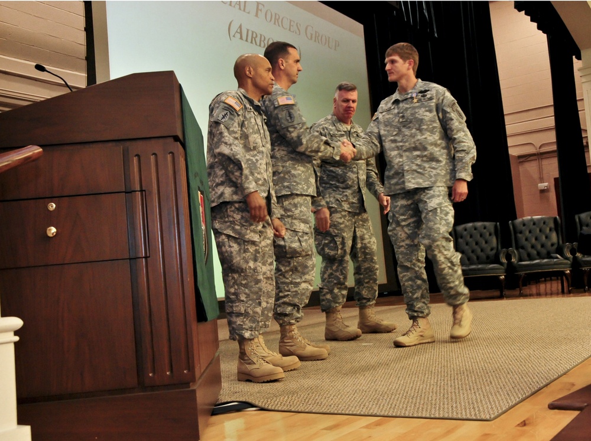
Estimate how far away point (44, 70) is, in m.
2.322
